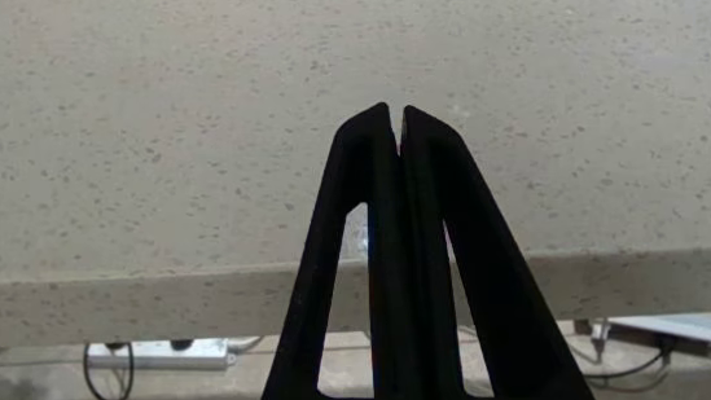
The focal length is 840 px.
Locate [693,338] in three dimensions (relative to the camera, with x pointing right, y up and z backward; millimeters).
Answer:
(539, -221, -1366)

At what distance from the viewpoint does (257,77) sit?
1.340ft

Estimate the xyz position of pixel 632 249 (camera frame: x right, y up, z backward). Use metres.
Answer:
(0.107, -0.019, -0.328)

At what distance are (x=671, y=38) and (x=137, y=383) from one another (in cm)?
108.0

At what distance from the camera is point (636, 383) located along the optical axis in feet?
4.30

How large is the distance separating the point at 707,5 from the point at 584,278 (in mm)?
214

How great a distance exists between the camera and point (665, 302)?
344mm

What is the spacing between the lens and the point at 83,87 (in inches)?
15.71

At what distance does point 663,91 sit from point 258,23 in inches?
8.13

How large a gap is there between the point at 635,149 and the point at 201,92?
0.20m

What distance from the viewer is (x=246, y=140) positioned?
0.37 metres

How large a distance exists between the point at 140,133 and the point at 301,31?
111mm

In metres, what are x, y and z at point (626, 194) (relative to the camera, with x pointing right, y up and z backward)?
(0.111, 0.002, -0.350)

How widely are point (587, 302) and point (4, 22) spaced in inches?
12.93

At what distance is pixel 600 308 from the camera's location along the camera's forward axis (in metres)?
0.34

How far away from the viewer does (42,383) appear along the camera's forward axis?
4.315ft

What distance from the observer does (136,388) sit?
4.293 feet

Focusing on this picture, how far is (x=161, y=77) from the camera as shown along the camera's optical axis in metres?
0.41
